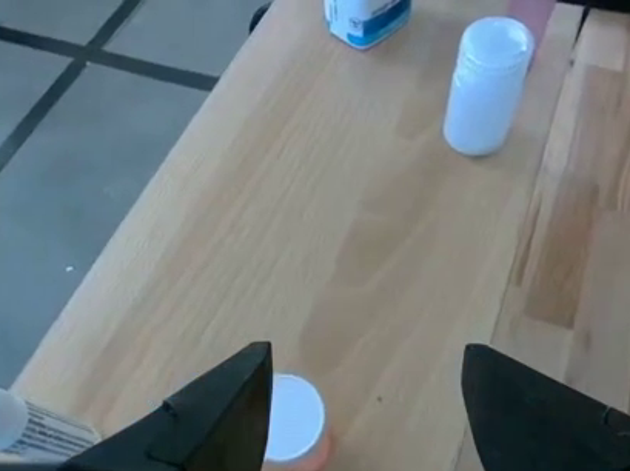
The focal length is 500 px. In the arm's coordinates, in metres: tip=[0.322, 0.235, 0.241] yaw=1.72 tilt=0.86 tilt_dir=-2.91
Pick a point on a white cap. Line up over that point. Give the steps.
White cap: at (291, 439)
Where the gripper would land: (382, 454)
Offset right in the picture ≈ -0.026 m
Offset up in the picture ≈ -0.005 m (as if seen from straight overhead; perspective puts the point's pixel above the landing spot)
Picture right, in the arm's axes = (cos(yaw), sin(yaw)) = (cos(1.72), sin(1.72)) = (-0.149, 0.989)
Picture up, in the arm's axes = (-sin(yaw), cos(yaw)) = (-0.989, -0.149)
Move = offset right * picture right + offset up * picture up = -0.026 * (-0.149, 0.989) + (-0.005) * (-0.989, -0.149) = (0.009, -0.025) m
New position = tip + move = (0.322, 0.235) + (0.009, -0.025) = (0.331, 0.210) m
Distance to move = sqrt(0.009^2 + (-0.025)^2) = 0.027 m
Lined up before moving (within 0.02 m)? 0.027 >= 0.02, so no
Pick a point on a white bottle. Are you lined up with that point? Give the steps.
White bottle: at (498, 39)
Where the gripper would land: (382, 454)
Offset right in the picture ≈ 0.062 m
Offset up in the picture ≈ 0.172 m
Picture right, in the arm's axes = (cos(yaw), sin(yaw)) = (cos(1.72), sin(1.72)) = (-0.149, 0.989)
Picture up, in the arm's axes = (-sin(yaw), cos(yaw)) = (-0.989, -0.149)
Move = offset right * picture right + offset up * picture up = 0.062 * (-0.149, 0.989) + 0.172 * (-0.989, -0.149) = (-0.179, 0.036) m
New position = tip + move = (0.322, 0.235) + (-0.179, 0.036) = (0.143, 0.271) m
Distance to move = sqrt((-0.179)^2 + 0.036^2) = 0.183 m
Lined up (within 0.02 m)? 0.183 >= 0.02, so no
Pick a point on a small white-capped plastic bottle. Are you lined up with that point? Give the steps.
Small white-capped plastic bottle: at (361, 33)
Where the gripper would land: (382, 454)
Offset right in the picture ≈ -0.001 m
Offset up in the picture ≈ 0.241 m
Picture right, in the arm's axes = (cos(yaw), sin(yaw)) = (cos(1.72), sin(1.72)) = (-0.149, 0.989)
Picture up, in the arm's axes = (-sin(yaw), cos(yaw)) = (-0.989, -0.149)
Move = offset right * picture right + offset up * picture up = -0.001 * (-0.149, 0.989) + 0.241 * (-0.989, -0.149) = (-0.238, -0.037) m
New position = tip + move = (0.322, 0.235) + (-0.238, -0.037) = (0.084, 0.198) m
Distance to move = sqrt((-0.238)^2 + (-0.037)^2) = 0.241 m
Lined up (within 0.02 m)? 0.241 >= 0.02, so no
